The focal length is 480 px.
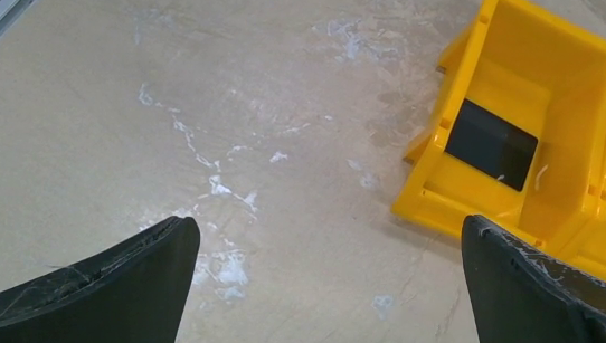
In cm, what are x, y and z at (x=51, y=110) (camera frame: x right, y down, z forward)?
(-17.6, -4.4, 35.6)

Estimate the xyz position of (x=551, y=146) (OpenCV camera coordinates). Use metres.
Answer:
(0.201, -0.020, 0.369)

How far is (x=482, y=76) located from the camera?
1.319ft

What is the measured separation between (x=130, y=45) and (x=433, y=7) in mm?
256

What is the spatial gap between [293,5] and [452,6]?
146mm

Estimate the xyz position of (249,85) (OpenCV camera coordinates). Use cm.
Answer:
(-4.1, -6.7, 37.8)

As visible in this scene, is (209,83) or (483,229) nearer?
(483,229)

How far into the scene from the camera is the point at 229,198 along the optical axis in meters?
0.356

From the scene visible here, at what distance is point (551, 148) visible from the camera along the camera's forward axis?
0.369 metres

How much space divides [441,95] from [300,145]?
0.123m

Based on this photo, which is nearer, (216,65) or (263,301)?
(263,301)

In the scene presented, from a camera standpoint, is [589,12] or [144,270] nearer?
[144,270]

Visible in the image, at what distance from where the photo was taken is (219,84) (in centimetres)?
37.5

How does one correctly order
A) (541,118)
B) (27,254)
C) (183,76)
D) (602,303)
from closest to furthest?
(602,303) < (27,254) < (183,76) < (541,118)

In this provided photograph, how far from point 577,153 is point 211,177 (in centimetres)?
26.7

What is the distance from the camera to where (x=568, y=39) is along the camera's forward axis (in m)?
0.342

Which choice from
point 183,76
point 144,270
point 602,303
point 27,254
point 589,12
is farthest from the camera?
point 589,12

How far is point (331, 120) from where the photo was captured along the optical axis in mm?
379

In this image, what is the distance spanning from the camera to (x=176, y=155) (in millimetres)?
358

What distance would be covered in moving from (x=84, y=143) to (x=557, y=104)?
1.224 ft

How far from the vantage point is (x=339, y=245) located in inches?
14.07

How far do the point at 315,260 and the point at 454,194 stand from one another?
0.400 ft

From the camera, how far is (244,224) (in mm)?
353
